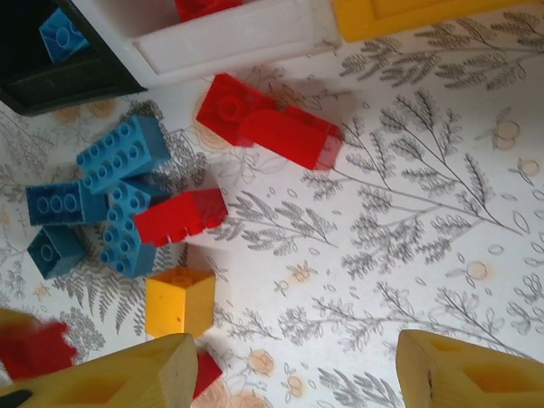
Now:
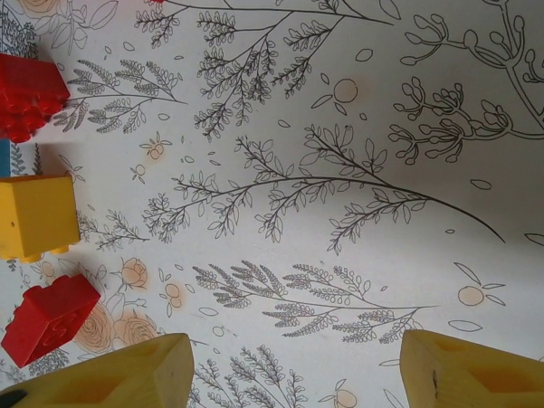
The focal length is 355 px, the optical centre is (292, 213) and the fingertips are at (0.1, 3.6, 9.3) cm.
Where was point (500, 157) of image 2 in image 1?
out of view
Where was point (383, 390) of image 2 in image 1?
out of view
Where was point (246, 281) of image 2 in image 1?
[365, 389]
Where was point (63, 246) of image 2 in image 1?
[203, 332]
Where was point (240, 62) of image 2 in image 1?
[390, 229]
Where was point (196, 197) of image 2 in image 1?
[332, 317]
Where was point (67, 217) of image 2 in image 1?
[208, 308]
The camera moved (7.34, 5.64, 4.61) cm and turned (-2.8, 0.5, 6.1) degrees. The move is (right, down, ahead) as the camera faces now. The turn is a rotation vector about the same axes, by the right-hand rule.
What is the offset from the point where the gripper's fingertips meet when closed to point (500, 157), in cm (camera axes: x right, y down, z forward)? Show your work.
In image 1: out of view, so can't triangulate
Estimated depth ≈ 11.8 cm
Right of the camera = (x − centre x) × depth ÷ focal length = (500 − 292) × 11.8 ÷ 355 = 6.9 cm
Down from the camera = (y − centre y) × depth ÷ focal length = (157 − 213) × 11.8 ÷ 355 = -1.9 cm
Offset = (right, down, depth) − fingertips = (6.9, -1.9, 11.8) − (0.1, 3.6, 9.3) = (6.8, -5.5, 2.5) cm
Is that point where the fingertips would close? no
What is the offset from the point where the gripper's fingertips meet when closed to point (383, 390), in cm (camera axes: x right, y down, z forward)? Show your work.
In image 1: out of view, so can't triangulate
Estimated depth ≈ 15.1 cm
Right of the camera = (x − centre x) × depth ÷ focal length = (383 − 292) × 15.1 ÷ 355 = 3.9 cm
Down from the camera = (y − centre y) × depth ÷ focal length = (390 − 213) × 15.1 ÷ 355 = 7.5 cm
Offset = (right, down, depth) − fingertips = (3.9, 7.5, 15.1) − (0.1, 3.6, 9.3) = (3.8, 3.9, 5.8) cm
Is that point where the fingertips would close? no
